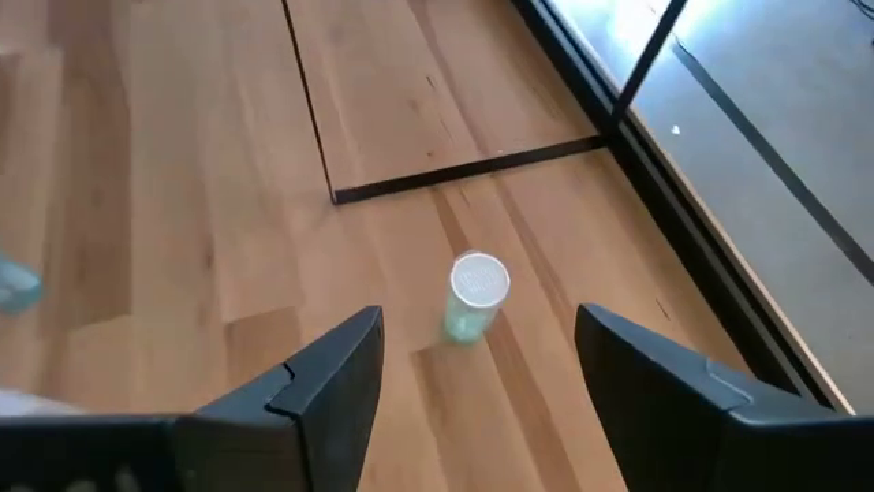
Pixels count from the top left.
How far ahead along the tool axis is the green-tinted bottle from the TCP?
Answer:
7 centimeters
